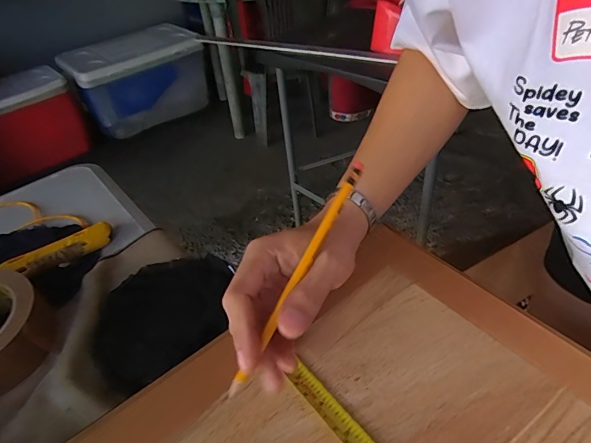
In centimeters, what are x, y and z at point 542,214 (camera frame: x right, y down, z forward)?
(83.0, -2.3, 137.2)

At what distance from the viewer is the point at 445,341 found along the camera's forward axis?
1.025 ft

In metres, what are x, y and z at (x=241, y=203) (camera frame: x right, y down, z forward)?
(-0.251, -0.082, 1.829)

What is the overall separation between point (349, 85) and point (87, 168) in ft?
3.45

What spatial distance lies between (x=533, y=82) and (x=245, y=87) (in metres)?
1.93

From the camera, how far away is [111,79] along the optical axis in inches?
81.16

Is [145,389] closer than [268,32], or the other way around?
[145,389]

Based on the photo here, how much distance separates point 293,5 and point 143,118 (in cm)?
103.3

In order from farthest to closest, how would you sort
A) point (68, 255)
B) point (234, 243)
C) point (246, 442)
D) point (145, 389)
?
point (234, 243), point (68, 255), point (145, 389), point (246, 442)

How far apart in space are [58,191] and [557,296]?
0.72m

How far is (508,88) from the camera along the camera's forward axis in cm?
24.0

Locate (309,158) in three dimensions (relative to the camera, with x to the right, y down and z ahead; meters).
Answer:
(0.069, -0.320, 2.051)

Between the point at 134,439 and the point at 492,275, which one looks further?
the point at 492,275

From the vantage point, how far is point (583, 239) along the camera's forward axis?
26.2cm

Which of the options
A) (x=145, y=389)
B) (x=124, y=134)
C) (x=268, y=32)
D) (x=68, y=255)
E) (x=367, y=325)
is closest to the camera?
(x=145, y=389)

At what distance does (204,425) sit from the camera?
0.904ft

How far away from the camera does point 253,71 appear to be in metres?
1.89

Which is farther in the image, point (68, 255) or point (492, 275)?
point (492, 275)

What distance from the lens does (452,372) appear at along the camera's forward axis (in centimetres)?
29.4

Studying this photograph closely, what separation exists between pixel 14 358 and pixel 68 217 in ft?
0.73

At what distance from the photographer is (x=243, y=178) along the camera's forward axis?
1.96 metres

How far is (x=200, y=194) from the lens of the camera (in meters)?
1.95

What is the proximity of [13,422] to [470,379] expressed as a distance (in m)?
0.37
